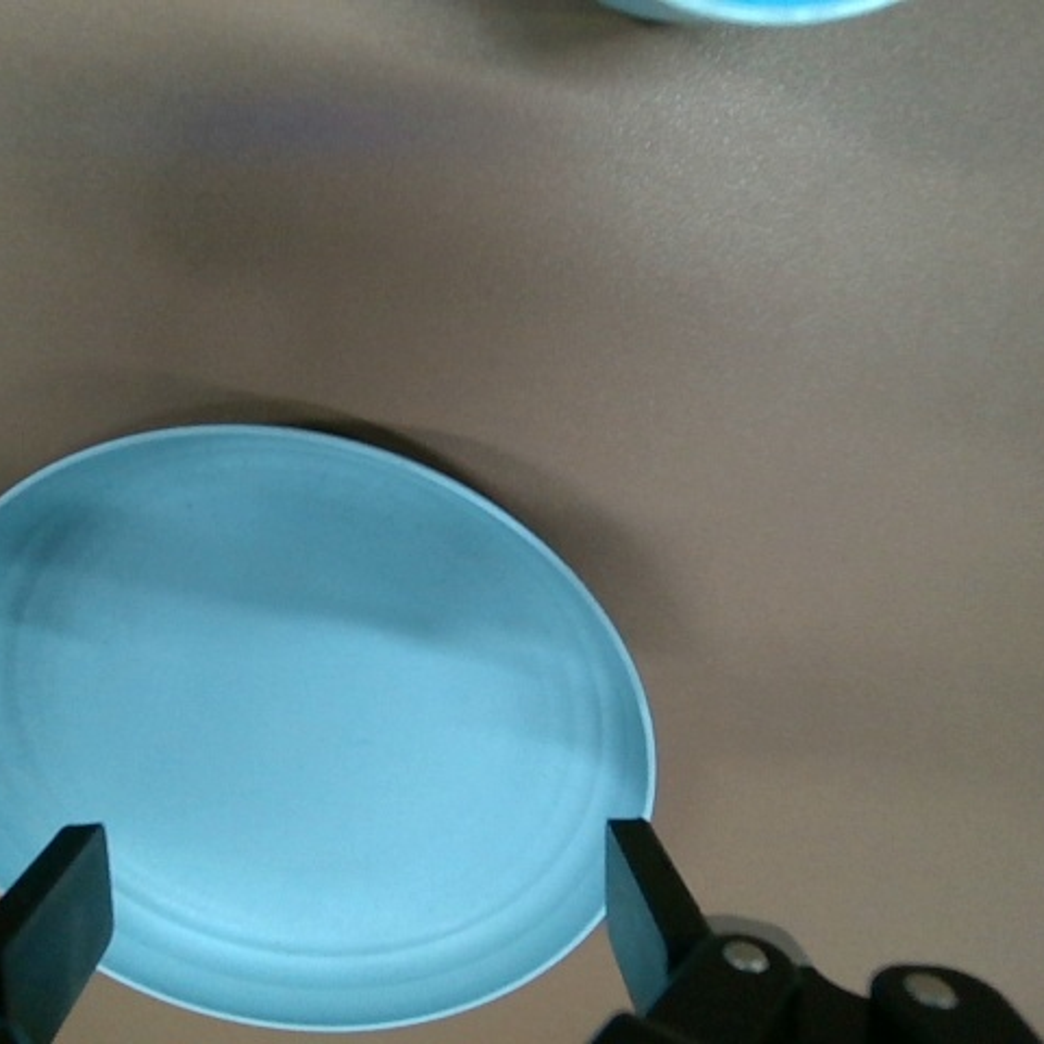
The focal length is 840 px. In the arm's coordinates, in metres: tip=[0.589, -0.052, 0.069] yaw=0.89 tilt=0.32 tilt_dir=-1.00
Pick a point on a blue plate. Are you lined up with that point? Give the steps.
Blue plate: at (346, 716)
Where the gripper would land: (399, 643)
Error right in the image ≈ -0.015 m
Error up in the image ≈ -0.024 m
Image right, in the arm's axes = (cos(yaw), sin(yaw)) = (cos(0.89), sin(0.89)) = (0.629, 0.777)
Image up, in the arm's axes = (-sin(yaw), cos(yaw)) = (-0.777, 0.629)
Move = error right × image right + error up × image up = -0.015 × (0.629, 0.777) + (-0.024) × (-0.777, 0.629) = (0.009, -0.027) m
Goal = tip + move = (0.589, -0.052) + (0.009, -0.027) = (0.598, -0.079) m
Distance to move = √(0.009² + (-0.027)²) = 0.028 m
Lined up (within 0.02 m)? 0.028 ≥ 0.02, so no
